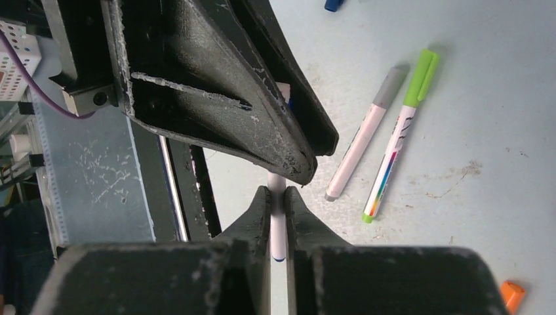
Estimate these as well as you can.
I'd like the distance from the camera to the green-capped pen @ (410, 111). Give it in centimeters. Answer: 20.9 centimeters.
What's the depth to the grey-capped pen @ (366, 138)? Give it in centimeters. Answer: 23.3 centimeters.
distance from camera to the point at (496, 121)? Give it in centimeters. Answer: 18.8 centimeters.
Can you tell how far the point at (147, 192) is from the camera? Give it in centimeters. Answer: 42.2 centimeters.
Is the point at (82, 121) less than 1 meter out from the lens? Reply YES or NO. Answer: YES.
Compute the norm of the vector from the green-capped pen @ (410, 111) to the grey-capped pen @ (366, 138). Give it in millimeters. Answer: 39 millimeters.
